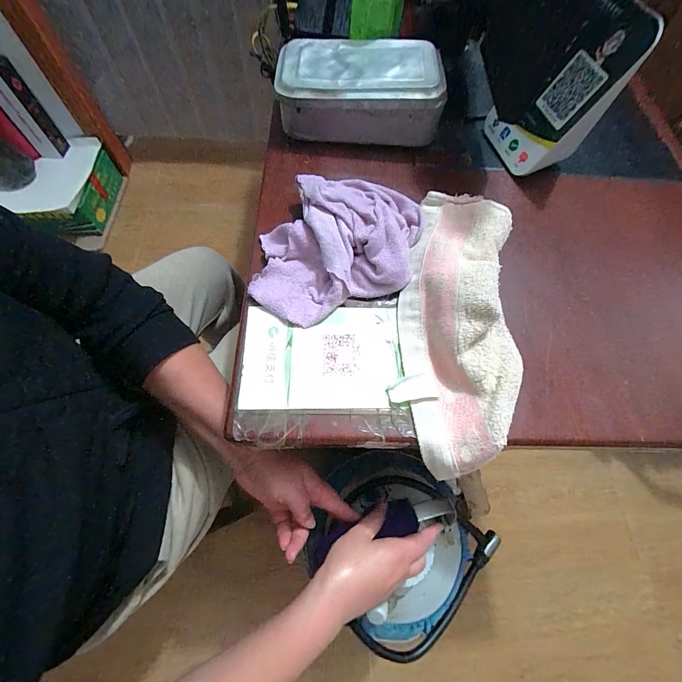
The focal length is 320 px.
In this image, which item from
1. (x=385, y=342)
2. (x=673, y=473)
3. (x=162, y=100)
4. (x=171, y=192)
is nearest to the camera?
(x=385, y=342)

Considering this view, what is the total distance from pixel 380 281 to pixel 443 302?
0.06 meters

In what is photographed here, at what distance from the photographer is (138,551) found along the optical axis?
13.73 inches

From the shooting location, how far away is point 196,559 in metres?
0.84

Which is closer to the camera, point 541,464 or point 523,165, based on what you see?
point 523,165

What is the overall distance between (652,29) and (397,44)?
0.825ft

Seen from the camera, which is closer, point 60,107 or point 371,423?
point 371,423

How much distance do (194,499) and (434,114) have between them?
554 millimetres

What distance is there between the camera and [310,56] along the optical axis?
0.39 m

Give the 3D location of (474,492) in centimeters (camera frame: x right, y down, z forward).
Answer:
(34.1, 38.6, 81.2)

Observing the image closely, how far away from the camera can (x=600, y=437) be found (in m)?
0.28

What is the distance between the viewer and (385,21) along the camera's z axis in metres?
0.42

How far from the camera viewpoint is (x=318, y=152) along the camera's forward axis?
424mm

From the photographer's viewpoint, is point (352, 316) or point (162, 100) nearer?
point (352, 316)

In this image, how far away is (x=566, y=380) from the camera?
0.997 feet

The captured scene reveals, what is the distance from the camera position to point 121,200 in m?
1.24

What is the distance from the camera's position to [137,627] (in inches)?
28.17

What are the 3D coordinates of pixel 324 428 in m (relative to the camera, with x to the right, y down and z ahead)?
(-0.014, 0.075, 0.274)

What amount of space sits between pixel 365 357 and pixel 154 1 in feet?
3.72

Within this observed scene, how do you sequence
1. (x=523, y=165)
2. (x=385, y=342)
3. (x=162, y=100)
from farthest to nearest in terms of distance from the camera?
(x=162, y=100) → (x=523, y=165) → (x=385, y=342)

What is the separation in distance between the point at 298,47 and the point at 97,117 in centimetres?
113.0

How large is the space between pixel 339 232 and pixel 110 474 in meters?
0.36

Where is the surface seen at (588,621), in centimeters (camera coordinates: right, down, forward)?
(62.1, 70.3, 79.9)
